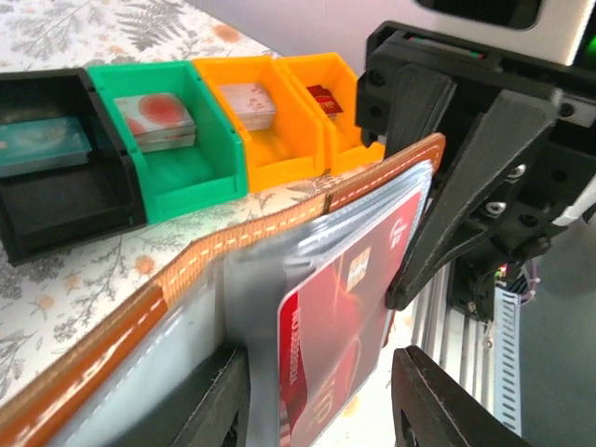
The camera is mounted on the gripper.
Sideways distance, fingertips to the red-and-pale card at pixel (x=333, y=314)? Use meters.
0.003 to the right
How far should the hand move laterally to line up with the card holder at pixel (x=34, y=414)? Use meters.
0.036 to the left
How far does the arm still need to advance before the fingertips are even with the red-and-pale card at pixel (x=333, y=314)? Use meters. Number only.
0.007
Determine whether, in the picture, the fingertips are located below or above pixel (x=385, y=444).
above
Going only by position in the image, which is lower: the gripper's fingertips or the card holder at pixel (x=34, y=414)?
the card holder at pixel (x=34, y=414)
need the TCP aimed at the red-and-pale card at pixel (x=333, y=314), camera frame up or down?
up
